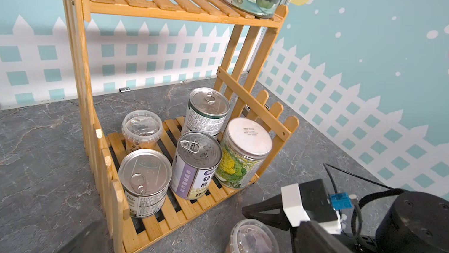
Question: Quick one: is the jar at (246, 142) leftward of the tool tip? (Y/N)
Answer: N

Question: How far ahead of the fingertips is the jar at (246, 142), measured along the gripper's pointing direction? [metres]
Answer: 0.219

